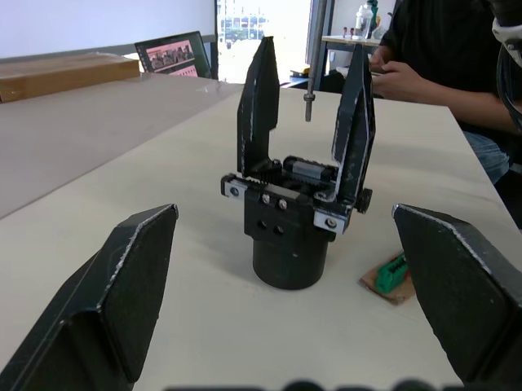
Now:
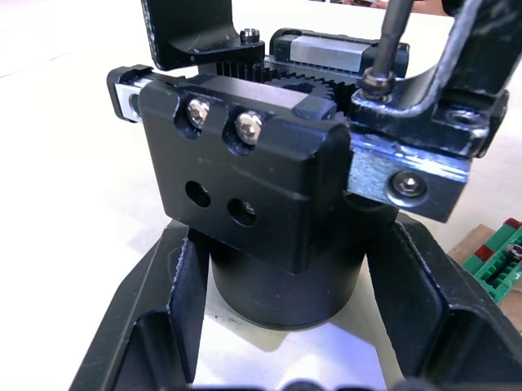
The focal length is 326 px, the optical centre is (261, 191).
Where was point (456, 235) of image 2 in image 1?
[386, 254]
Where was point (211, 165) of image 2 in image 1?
[269, 217]
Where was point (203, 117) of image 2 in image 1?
[267, 201]
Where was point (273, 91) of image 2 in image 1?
[290, 191]
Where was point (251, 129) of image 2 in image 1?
[283, 205]
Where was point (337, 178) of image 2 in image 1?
[312, 220]
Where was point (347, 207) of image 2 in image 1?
[317, 231]
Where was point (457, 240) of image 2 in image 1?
[387, 256]
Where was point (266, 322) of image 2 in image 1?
[287, 289]
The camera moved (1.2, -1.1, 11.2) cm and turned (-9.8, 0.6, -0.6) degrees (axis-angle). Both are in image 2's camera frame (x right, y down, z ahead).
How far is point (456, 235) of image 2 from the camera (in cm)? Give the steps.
Match in image 1: (386, 254)
Lens distortion: small
Without the rotation = (386, 254) rotated by (9.8, -0.6, 0.6) degrees = (379, 199)
Disparity in x = 379 - 456 = -77 px
Pixels from centre = 379 - 261 = 118 px
Depth = (focal length · move right - pixels from centre · move ahead) / disparity = (326 · 1.2 - 118 · 11.2) / (-77) = (391.2 - 1321.6) / (-77) = -930.4 / (-77) = 12.1 cm
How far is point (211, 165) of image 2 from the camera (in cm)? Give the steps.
Match in image 1: (269, 217)
Lens distortion: small
Without the rotation = (269, 217) rotated by (9.8, -0.6, 0.6) degrees = (266, 161)
Disparity in x = 266 - 211 = 55 px
Pixels from centre = 266 - 261 = 5 px
Depth = (focal length · move right - pixels from centre · move ahead) / disparity = (326 · 1.2 - 5 · 11.2) / 55 = (391.2 - 56) / 55 = 335.2 / 55 = 6.1 cm
